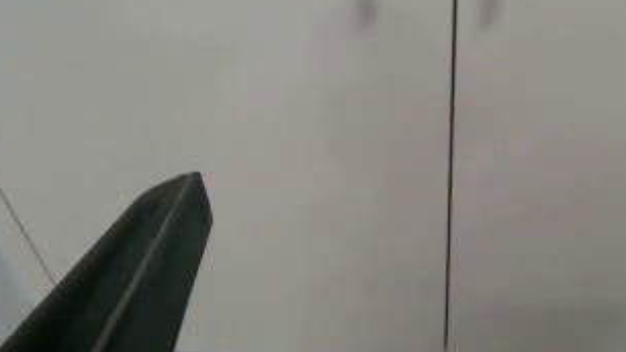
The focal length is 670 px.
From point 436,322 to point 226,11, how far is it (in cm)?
32.9

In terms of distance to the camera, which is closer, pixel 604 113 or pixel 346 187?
pixel 604 113

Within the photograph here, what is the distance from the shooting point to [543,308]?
1.854ft

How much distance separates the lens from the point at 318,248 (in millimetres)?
566

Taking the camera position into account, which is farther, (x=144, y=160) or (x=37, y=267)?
(x=37, y=267)

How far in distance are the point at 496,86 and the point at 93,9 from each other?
0.27 meters

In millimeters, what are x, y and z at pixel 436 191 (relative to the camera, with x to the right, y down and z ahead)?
(96, 12, 505)

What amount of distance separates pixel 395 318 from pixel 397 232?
0.359 feet

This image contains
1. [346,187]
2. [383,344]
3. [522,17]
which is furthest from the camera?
[383,344]

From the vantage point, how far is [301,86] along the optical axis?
471mm

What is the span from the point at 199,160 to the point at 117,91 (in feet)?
0.25

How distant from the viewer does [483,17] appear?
41.2 centimetres

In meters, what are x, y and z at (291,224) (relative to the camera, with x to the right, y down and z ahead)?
(-0.016, 0.040, 0.554)

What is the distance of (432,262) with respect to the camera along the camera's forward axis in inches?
21.78

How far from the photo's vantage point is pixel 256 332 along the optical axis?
652 millimetres

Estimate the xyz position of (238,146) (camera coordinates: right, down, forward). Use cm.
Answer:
(-5.3, -2.2, 51.4)

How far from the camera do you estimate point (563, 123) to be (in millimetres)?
447

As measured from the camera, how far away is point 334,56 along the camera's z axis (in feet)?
1.48

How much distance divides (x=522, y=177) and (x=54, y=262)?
428mm

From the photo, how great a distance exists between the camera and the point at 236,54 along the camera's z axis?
465 millimetres

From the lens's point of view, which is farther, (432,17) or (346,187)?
(346,187)

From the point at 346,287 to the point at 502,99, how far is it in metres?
0.23

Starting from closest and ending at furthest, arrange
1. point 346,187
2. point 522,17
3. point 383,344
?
point 522,17 < point 346,187 < point 383,344
